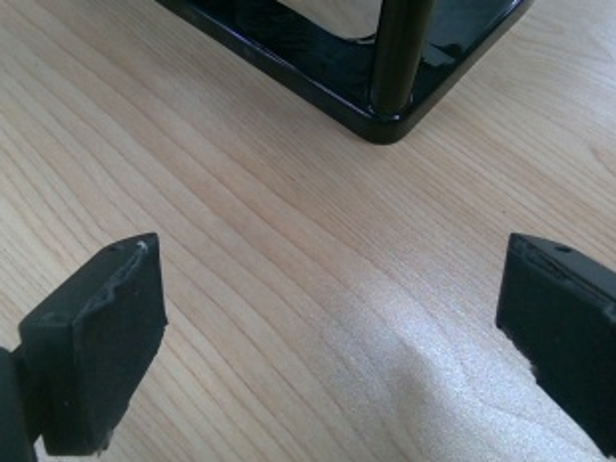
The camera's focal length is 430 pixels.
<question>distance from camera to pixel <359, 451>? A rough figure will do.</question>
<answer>5 inches</answer>
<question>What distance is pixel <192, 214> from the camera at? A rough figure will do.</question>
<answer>7 inches</answer>
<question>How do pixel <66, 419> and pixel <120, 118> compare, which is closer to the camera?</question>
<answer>pixel <66, 419></answer>
